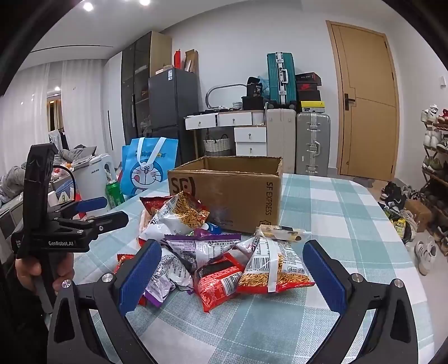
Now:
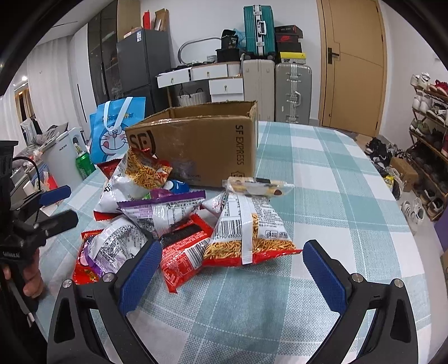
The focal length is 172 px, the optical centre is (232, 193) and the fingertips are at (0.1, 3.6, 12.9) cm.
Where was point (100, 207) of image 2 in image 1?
[145, 236]
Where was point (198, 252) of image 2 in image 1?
[231, 281]
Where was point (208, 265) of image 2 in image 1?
[241, 291]
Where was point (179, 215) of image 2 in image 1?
[218, 251]
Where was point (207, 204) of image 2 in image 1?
[239, 246]
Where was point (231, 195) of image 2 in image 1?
[262, 239]
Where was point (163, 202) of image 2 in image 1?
[205, 240]
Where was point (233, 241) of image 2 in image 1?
[262, 273]
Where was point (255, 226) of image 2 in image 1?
[280, 263]
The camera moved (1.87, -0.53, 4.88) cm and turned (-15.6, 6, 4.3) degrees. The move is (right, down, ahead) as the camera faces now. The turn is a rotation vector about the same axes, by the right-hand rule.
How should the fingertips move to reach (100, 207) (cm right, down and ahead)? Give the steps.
Same point in image 1: (145, 236)
Lens distortion: too large to triangulate
Depth ~ 16.9 cm
Right of the camera ~ -16.7 cm
Down from the camera ~ 1.8 cm
Offset = (right, down, depth) - fingertips = (-16.7, 1.8, 16.9) - (0.1, 3.6, 12.9) = (-16.8, -1.8, 4.0) cm
Between the fingers? no
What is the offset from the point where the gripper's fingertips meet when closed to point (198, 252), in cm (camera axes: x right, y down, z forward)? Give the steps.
Same point in image 1: (231, 281)
Lens distortion: too large to triangulate
Depth ~ 16.6 cm
Right of the camera ~ -3.5 cm
Down from the camera ~ 6.0 cm
Offset = (right, down, depth) - fingertips = (-3.5, 6.0, 16.6) - (0.1, 3.6, 12.9) = (-3.6, 2.4, 3.7) cm
Between the fingers? no
